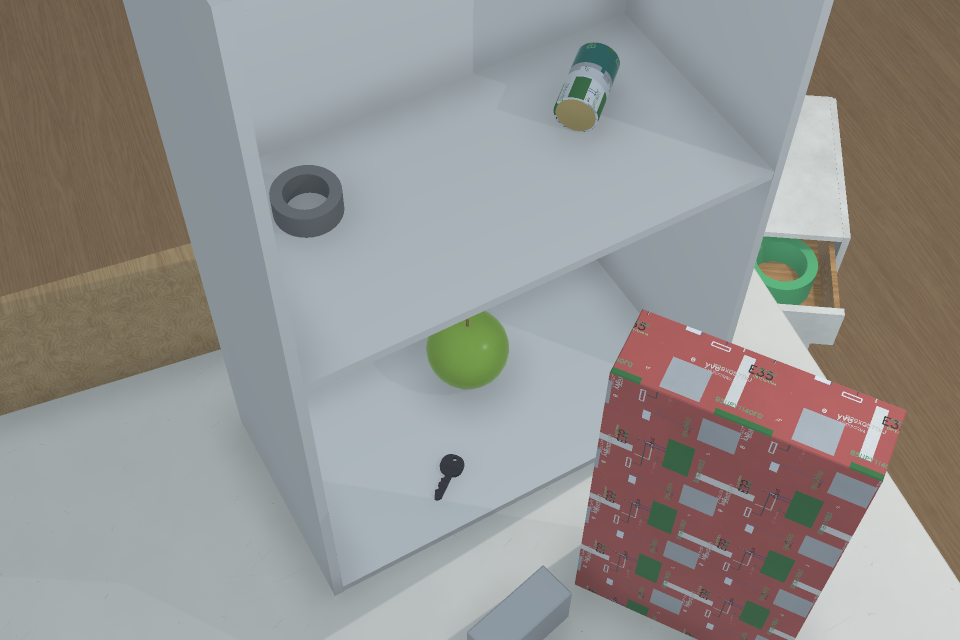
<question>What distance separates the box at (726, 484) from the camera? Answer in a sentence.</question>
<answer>Measured from the camera, the box at (726, 484) is 32.1 in away.</answer>
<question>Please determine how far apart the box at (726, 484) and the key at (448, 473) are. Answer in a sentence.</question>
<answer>The distance of the box at (726, 484) from the key at (448, 473) is about 12.9 in.</answer>
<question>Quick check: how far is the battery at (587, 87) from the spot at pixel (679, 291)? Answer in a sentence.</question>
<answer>The direct distance between the battery at (587, 87) and the spot at pixel (679, 291) works out to 10.6 in.</answer>
